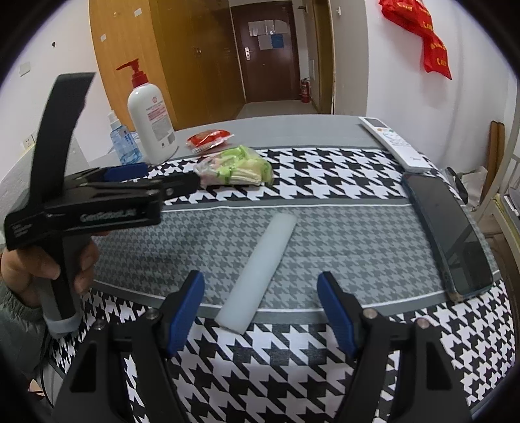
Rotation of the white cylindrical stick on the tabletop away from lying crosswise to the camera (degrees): 65
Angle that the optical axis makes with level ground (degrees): 44
